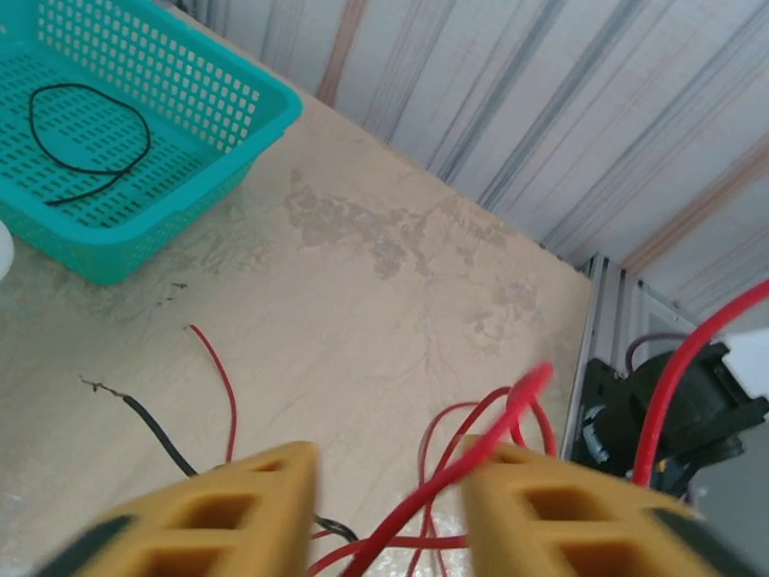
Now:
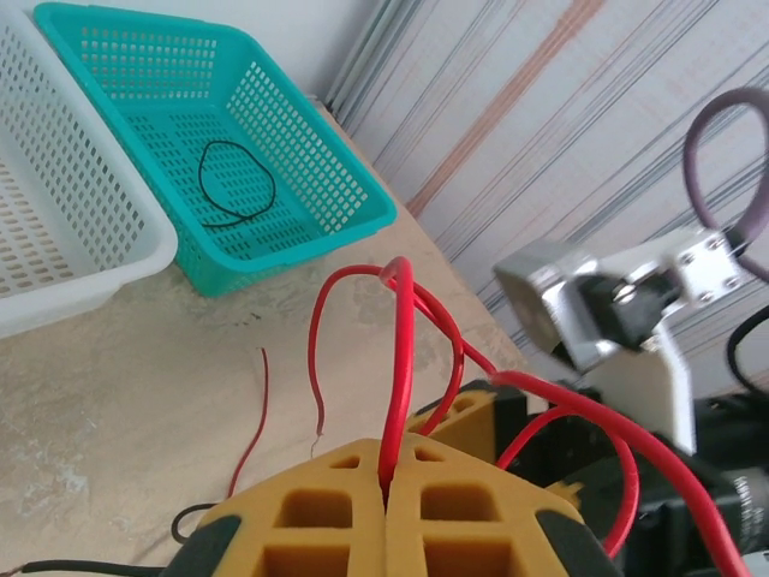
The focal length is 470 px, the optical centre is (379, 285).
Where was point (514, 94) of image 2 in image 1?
out of view
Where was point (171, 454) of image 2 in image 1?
[134, 488]
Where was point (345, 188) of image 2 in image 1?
[228, 92]
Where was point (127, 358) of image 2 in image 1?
[31, 399]
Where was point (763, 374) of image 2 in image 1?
[755, 147]
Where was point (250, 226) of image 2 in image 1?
[131, 180]
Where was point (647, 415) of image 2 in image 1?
out of view
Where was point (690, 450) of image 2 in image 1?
out of view
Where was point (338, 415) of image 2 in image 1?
[318, 360]
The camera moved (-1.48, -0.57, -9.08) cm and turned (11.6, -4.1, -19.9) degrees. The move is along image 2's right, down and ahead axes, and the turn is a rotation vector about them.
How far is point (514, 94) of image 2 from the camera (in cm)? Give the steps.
Match in image 1: out of view, so can't triangulate
Estimated depth: about 70.1 cm
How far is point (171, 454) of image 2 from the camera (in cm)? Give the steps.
Match in image 1: (134, 488)
Lens distortion: small
Without the rotation = (134, 488) rotated by (-11.6, 4.1, 19.9) degrees = (81, 499)
Shift in x = 81 - 171 = -90 px
Pixels from centre = 81 - 379 = -298 px
Depth = (focal length * move right - pixels from centre * move ahead) / shift = (470 * (-1.48) - (-298) * (-9.08)) / (-90) = (-695.6 - 2705.84) / (-90) = -3401.44 / (-90) = 37.8 cm
